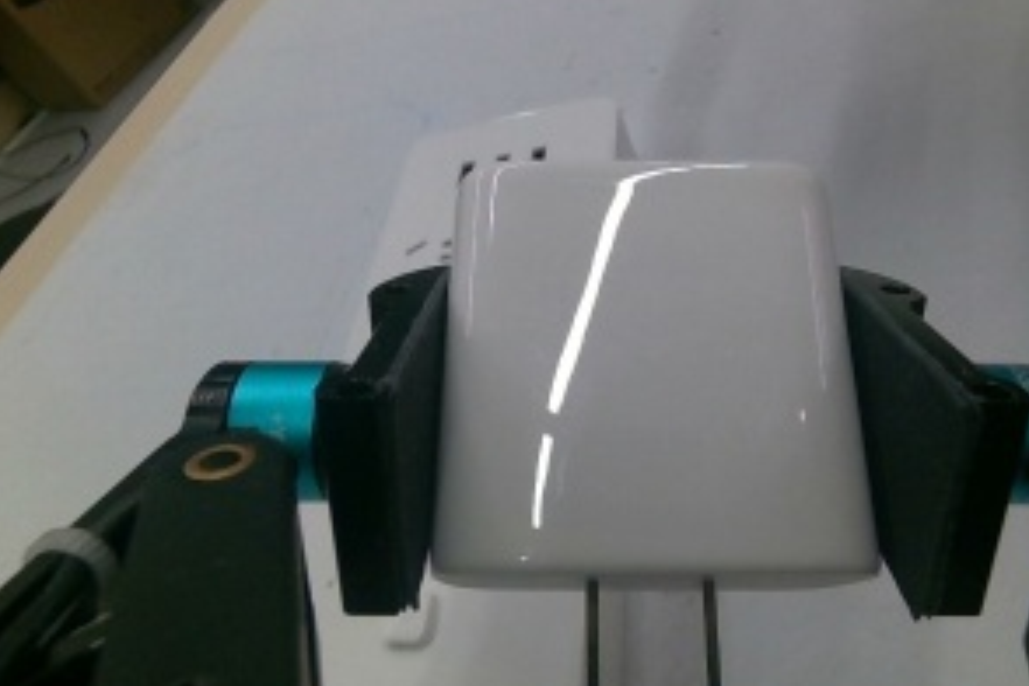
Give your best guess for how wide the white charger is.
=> 4.6 cm
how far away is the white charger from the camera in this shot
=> 8.6 cm
